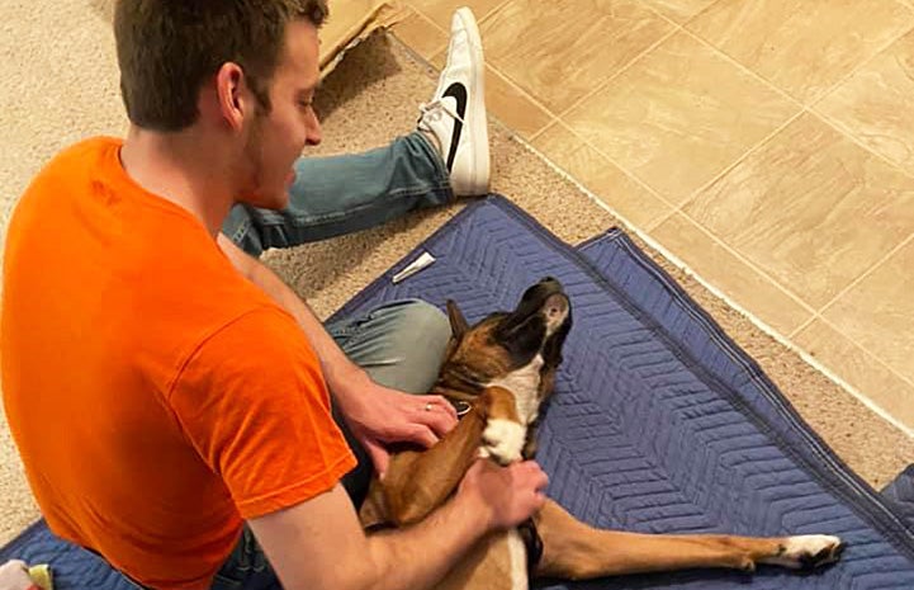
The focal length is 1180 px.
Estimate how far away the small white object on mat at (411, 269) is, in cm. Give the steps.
Edges: (393, 283), (432, 255)
True span ~ 8.4 cm
Apparent span = sqrt((432 - 393)**2 + (283 - 255)**2) = 48 px
Depth = focal length * true span / apparent span = 1180 * 8.4 / 48 = 206.5 cm
